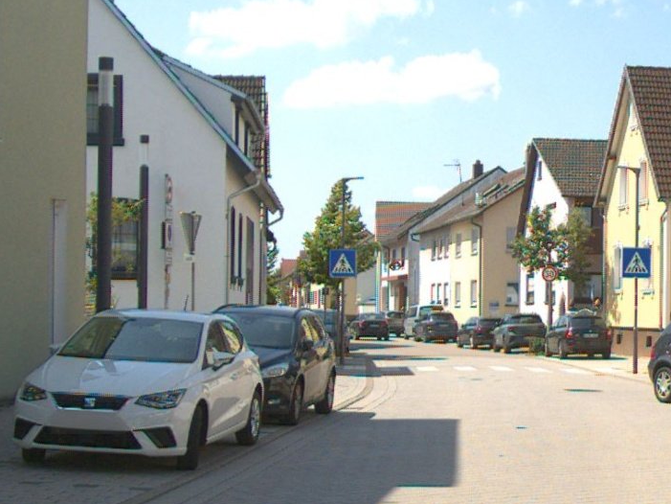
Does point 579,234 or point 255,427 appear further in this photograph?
point 579,234

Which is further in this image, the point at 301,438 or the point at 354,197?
the point at 354,197

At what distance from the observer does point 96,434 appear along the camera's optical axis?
14802 millimetres

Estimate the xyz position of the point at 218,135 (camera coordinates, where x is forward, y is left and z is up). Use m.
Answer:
(37.77, 2.74, 2.63)

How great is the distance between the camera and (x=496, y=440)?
18241mm

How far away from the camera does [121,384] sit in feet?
48.9

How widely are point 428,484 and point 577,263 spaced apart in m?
46.6

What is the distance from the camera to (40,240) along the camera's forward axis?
77.1ft

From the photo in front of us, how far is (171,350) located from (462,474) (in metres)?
4.55

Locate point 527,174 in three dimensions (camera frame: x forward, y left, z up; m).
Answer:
(71.64, -8.90, 3.42)

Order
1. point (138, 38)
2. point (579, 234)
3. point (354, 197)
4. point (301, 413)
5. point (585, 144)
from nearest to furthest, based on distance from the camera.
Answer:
point (301, 413), point (138, 38), point (354, 197), point (579, 234), point (585, 144)

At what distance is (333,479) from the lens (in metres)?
14.5

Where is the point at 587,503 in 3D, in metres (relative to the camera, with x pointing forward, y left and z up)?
(12.38, -2.04, -1.95)

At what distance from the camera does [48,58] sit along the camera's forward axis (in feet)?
78.1

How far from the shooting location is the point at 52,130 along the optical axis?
2398cm

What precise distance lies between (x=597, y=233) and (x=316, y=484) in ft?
170

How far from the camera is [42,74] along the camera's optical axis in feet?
77.1

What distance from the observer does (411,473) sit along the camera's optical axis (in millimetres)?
14783

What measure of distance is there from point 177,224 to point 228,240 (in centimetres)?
124

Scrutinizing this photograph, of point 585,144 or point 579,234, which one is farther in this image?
point 585,144

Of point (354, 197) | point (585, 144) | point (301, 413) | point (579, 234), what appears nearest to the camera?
point (301, 413)

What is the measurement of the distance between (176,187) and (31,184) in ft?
48.4

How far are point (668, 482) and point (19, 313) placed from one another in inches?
447
